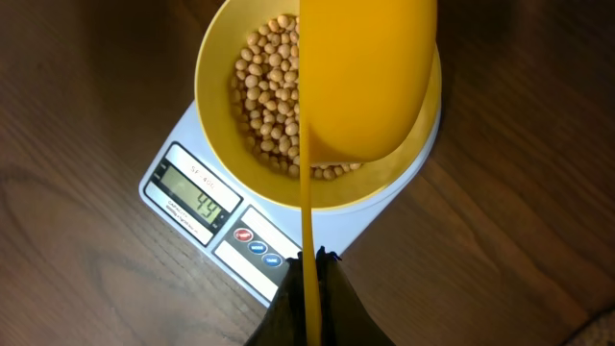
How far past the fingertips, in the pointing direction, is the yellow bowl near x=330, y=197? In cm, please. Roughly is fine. 7
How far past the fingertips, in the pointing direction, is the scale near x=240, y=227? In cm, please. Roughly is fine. 12
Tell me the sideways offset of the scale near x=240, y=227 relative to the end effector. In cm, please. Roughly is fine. left: 5
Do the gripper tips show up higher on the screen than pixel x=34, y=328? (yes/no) Yes.
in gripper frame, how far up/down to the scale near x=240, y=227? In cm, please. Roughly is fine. down: 6
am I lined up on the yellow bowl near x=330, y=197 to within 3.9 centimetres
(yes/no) Yes.
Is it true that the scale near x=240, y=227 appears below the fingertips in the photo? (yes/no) No.
